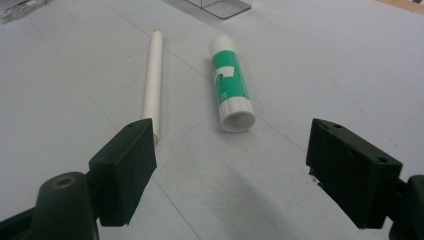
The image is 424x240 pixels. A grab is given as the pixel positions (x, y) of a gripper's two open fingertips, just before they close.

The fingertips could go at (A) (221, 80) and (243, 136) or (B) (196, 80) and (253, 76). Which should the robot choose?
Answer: B

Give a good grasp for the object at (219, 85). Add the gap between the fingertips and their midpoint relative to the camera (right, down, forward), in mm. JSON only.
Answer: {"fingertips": [[200, 86], [252, 82]], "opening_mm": 46, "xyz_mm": [14, -31, 191]}

